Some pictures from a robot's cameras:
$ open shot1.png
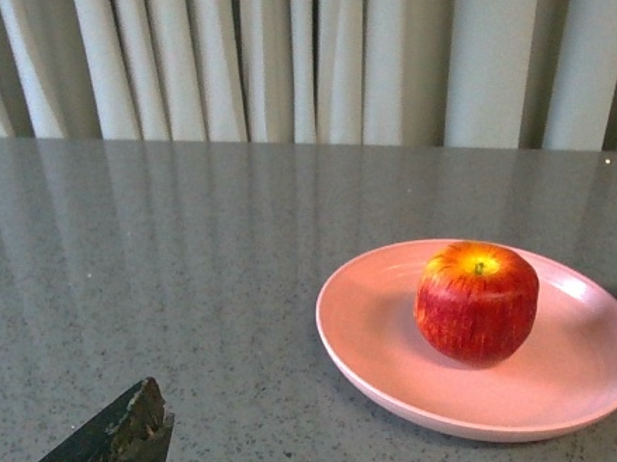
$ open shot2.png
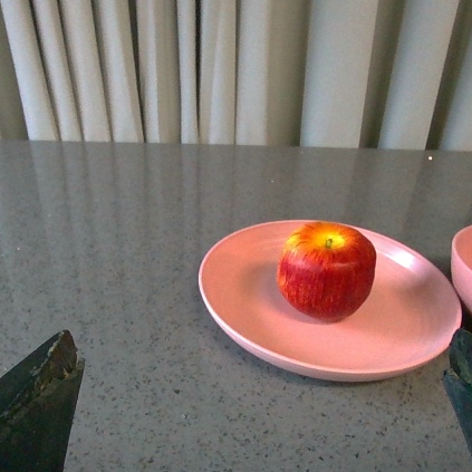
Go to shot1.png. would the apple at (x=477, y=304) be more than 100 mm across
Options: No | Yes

No

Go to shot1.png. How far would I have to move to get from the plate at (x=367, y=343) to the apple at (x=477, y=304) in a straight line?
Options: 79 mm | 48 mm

79 mm

